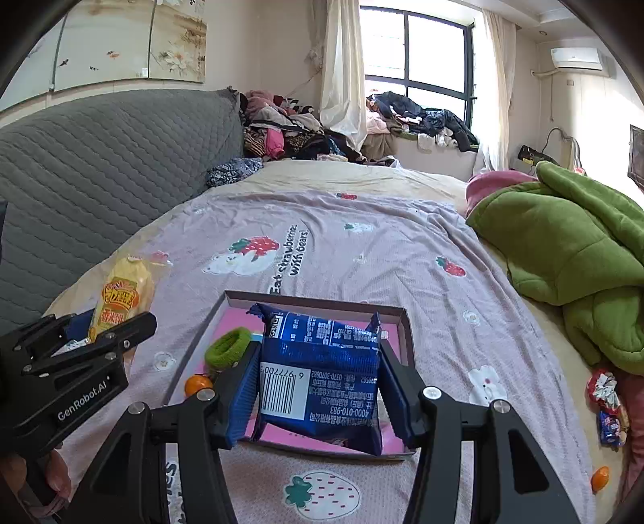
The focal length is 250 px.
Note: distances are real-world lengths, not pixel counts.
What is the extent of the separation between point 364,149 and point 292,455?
2.555 meters

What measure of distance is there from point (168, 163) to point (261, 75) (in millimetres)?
1946

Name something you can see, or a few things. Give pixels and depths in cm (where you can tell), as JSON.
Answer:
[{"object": "small orange ball", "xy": [197, 384]}, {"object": "green hair tie", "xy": [227, 347]}, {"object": "blue snack bag", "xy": [322, 374], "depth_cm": 9.5}]

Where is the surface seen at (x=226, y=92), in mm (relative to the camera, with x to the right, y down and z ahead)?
(-653, -1331, 1267)

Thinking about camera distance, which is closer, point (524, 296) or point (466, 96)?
point (524, 296)

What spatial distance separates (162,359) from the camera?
0.308 m

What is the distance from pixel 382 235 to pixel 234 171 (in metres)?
0.899

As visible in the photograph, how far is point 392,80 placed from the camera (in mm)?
2259

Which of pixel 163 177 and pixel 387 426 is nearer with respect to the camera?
pixel 387 426

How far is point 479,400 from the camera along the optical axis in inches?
10.09

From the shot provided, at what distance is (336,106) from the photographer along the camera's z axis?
1.890 meters

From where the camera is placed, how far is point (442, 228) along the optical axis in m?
0.637

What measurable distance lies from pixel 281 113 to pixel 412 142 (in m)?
1.447

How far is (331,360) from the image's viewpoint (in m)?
0.097

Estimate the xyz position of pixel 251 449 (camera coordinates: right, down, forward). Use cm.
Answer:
(-7.7, 18.8, 22.5)

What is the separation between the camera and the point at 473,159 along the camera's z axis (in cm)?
215.8

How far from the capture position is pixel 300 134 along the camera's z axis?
163.4 cm
